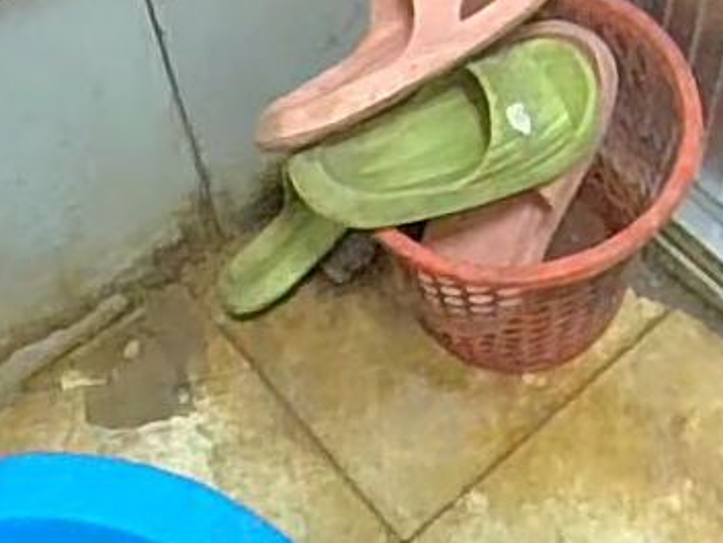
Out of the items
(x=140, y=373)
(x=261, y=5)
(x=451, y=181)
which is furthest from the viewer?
(x=140, y=373)

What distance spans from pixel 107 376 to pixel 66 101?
283mm

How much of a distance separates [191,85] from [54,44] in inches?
5.48

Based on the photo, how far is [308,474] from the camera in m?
0.978

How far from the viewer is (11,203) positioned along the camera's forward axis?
86.4cm

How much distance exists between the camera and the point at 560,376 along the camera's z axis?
3.224 ft

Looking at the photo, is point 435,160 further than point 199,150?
No

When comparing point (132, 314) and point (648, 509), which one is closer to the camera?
point (648, 509)

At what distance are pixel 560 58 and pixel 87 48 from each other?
12.55 inches

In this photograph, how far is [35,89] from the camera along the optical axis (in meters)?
0.814

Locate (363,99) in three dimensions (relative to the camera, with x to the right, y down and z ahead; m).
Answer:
(0.001, -0.107, 0.767)

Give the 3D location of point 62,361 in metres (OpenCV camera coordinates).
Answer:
(-0.243, 0.072, 1.038)

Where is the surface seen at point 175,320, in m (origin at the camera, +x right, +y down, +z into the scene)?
(-0.155, 0.040, 1.055)

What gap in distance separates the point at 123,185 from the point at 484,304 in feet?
0.924

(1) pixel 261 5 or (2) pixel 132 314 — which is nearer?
(1) pixel 261 5

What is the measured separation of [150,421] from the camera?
101.3 centimetres

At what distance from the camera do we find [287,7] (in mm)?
936

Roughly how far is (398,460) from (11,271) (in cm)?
32.2

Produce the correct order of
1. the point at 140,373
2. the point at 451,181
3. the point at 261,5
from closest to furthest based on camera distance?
the point at 451,181
the point at 261,5
the point at 140,373

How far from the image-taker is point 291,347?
40.50 inches

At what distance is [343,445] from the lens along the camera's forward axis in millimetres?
986

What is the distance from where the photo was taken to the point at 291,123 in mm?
776

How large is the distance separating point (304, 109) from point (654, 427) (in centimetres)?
38.3
